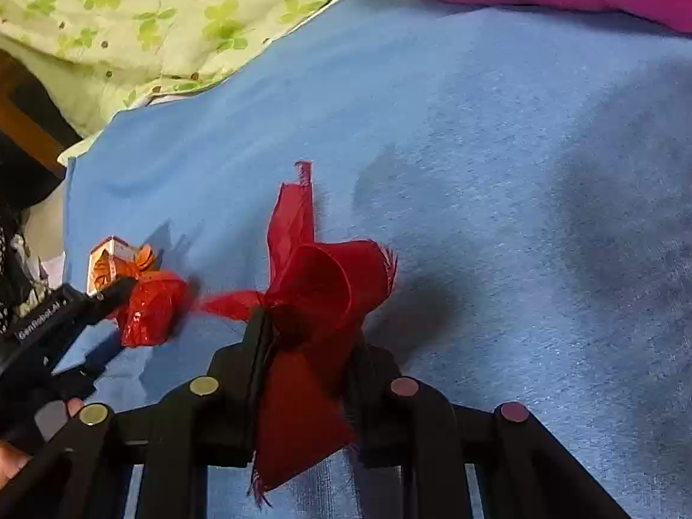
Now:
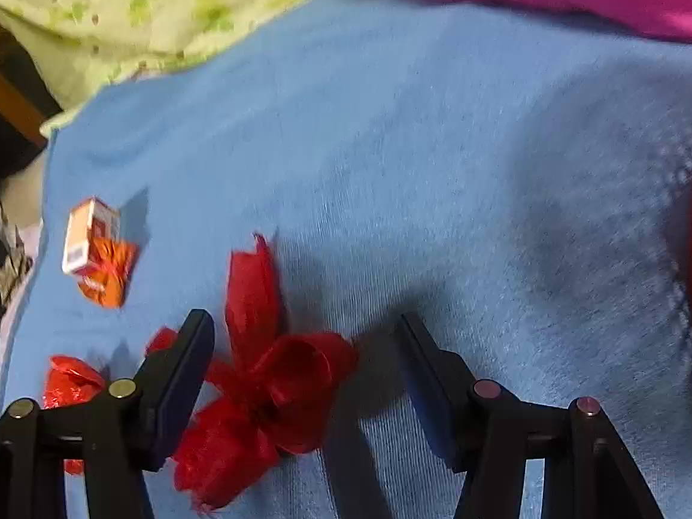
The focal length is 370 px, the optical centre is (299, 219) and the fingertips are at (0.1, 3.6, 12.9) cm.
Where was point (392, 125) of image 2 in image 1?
[428, 152]
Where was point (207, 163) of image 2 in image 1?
[229, 197]
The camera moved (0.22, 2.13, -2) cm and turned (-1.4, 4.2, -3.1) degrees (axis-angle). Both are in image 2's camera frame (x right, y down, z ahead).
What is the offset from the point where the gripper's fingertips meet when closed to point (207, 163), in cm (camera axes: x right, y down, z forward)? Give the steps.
Same point in image 1: (229, 197)
Lens distortion: small
With the camera's turn undone = (229, 197) rotated by (1.4, -4.2, 3.1) degrees = (202, 183)
Shift in y = 183 - 163 = 20 px
Pixels from centre = 183 - 219 = -36 px
Depth = (focal length * move down - pixels from centre * move ahead) / shift = (370 * 2.13 - (-36) * (-2)) / 20 = (788.1 - 72) / 20 = 716.1 / 20 = 35.8 cm
Right of the camera ≈ -9.2 cm
Down from the camera ≈ -5.5 cm
Offset = (right, down, depth) - fingertips = (-9.2, -5.5, 35.8) - (0.1, 3.6, 12.9) = (-9.3, -9.1, 22.9) cm
Between the fingers? no
